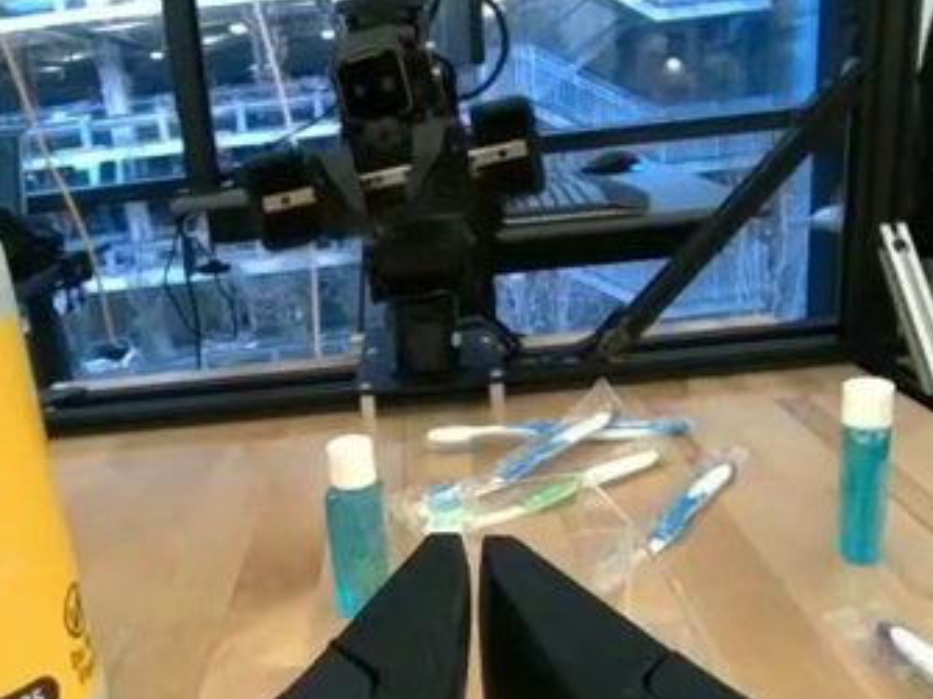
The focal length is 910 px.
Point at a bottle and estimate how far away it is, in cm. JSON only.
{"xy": [864, 480], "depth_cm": 44.8}
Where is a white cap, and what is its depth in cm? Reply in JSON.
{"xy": [346, 480], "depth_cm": 42.4}
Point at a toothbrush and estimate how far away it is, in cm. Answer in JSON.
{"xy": [680, 516], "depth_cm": 51.5}
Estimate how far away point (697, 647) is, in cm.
40.6
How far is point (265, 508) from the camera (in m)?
0.604
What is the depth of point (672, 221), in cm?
116.5
